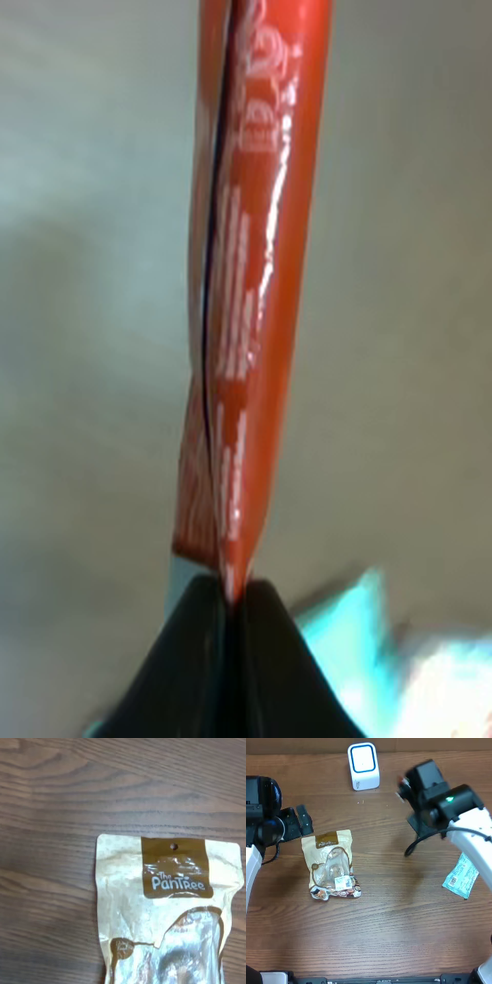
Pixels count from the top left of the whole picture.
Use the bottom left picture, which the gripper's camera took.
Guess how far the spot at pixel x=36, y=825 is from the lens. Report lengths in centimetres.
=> 28.1 cm
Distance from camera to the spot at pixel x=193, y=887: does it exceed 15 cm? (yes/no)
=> Yes
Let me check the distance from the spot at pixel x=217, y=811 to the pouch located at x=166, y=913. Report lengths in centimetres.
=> 12.7 cm
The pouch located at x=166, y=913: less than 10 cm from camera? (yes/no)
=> No
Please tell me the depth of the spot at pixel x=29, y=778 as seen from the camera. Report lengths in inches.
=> 11.1 in
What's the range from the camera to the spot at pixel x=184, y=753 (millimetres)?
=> 304 mm
